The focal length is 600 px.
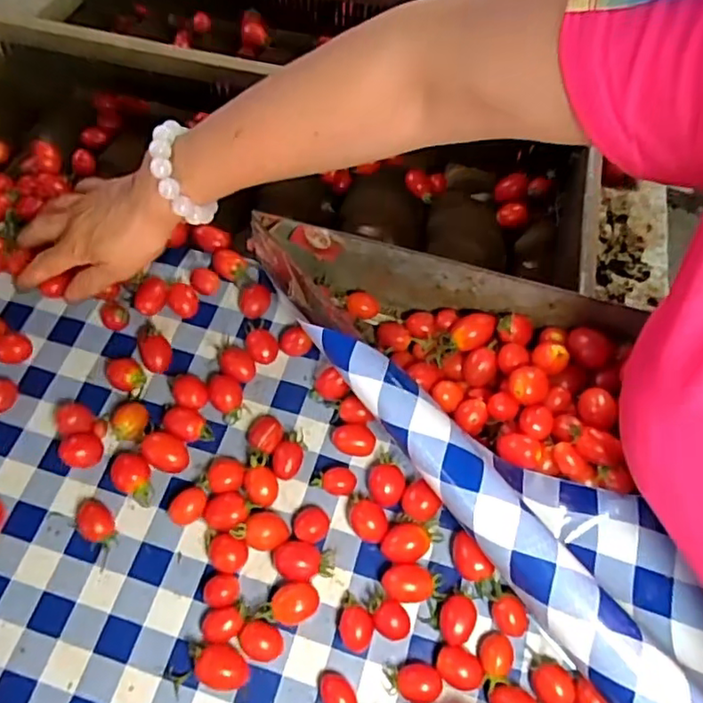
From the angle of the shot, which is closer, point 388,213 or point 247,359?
point 247,359

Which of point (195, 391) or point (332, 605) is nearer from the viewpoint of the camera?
point (332, 605)

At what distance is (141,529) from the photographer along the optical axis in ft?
1.419

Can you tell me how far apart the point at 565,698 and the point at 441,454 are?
17.3 cm

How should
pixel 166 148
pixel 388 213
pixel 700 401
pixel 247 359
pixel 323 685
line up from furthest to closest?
pixel 388 213
pixel 247 359
pixel 166 148
pixel 323 685
pixel 700 401

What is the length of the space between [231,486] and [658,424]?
0.916 feet

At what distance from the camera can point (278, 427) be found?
0.451 metres

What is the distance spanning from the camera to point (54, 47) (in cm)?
66.8

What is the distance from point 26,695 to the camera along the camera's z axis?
0.385 metres

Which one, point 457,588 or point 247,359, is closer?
point 457,588

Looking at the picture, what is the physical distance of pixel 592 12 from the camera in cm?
24.5

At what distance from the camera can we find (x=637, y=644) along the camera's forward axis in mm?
316

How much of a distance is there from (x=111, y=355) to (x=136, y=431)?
0.285 ft

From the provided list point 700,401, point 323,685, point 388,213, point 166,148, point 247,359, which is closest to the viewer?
point 700,401

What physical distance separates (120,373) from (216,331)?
0.083 metres

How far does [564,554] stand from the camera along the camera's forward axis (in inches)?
13.27

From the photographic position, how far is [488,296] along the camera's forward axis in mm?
455

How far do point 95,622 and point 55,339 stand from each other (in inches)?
9.04

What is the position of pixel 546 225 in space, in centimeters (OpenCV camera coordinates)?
(20.1, -13.0, 62.2)

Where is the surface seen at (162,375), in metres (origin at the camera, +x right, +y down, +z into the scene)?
(-0.151, 0.020, 0.482)

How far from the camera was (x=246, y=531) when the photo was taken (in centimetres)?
41.1

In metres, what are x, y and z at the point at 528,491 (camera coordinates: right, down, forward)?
(0.120, 0.095, 0.410)

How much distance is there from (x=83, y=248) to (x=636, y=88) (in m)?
0.398
